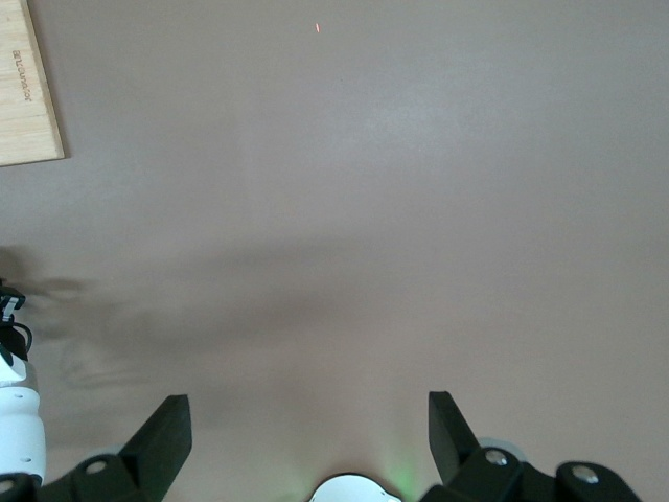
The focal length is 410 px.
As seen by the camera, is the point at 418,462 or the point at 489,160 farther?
the point at 418,462

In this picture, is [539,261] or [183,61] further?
[539,261]

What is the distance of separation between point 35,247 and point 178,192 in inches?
10.35

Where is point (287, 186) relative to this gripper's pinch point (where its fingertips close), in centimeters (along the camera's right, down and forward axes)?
(-6.5, -16.2, 46.3)

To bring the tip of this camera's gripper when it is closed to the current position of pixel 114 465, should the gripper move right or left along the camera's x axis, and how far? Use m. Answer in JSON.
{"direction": "left", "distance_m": 0.047}

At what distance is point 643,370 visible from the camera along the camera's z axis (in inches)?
26.18

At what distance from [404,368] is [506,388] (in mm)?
177

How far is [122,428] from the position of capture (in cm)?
72.1

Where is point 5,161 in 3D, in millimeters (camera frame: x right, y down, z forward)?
(-510, -140, 616)

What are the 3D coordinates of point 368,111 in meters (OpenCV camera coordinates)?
(0.047, -0.210, 0.601)

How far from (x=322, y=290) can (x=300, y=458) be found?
1.041ft

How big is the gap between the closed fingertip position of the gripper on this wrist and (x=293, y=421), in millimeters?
596

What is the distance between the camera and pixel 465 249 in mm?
637

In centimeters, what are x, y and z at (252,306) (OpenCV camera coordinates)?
(-14.0, 9.0, 66.7)

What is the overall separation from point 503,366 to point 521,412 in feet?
0.304

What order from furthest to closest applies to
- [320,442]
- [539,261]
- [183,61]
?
[320,442] > [539,261] > [183,61]

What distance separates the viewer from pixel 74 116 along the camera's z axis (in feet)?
2.021

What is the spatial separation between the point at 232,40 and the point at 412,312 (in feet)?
1.632

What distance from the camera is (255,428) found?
2.335 ft

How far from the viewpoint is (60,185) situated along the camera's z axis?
0.638 meters

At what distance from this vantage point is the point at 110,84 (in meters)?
0.605

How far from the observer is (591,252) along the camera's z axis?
63.0cm

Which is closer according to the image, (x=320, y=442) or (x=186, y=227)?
(x=186, y=227)

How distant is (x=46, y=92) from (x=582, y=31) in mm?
790

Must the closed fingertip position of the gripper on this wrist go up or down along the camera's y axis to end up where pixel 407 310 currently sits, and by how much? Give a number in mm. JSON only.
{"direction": "down", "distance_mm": 34}

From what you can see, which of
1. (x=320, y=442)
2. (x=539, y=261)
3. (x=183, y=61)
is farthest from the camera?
(x=320, y=442)

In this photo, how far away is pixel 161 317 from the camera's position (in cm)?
67.7
